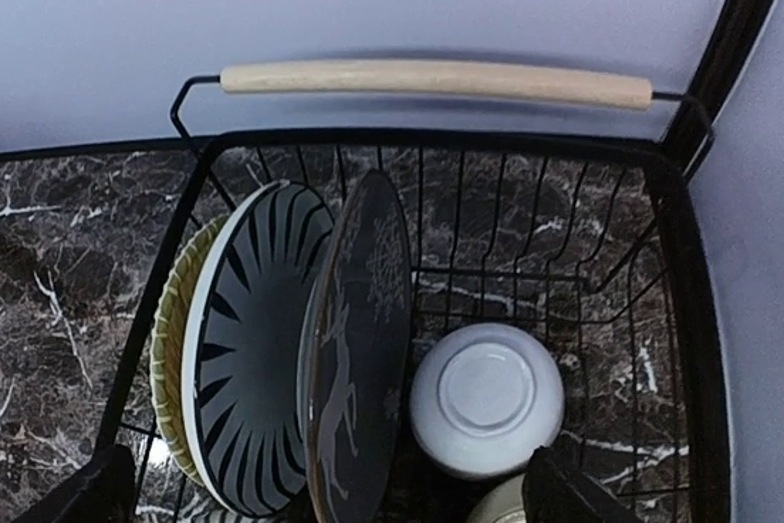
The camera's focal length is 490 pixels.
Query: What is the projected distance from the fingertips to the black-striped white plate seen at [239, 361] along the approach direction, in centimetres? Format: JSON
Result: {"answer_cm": 12.9}
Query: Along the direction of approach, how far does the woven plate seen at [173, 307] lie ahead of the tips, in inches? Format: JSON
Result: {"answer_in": 5.1}
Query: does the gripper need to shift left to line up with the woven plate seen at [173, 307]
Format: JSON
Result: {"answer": true}
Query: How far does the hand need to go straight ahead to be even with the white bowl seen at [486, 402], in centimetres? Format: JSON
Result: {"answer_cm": 13.8}
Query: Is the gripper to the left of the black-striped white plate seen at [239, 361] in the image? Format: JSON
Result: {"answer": false}
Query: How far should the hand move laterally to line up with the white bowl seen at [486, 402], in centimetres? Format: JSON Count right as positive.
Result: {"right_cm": 9.4}
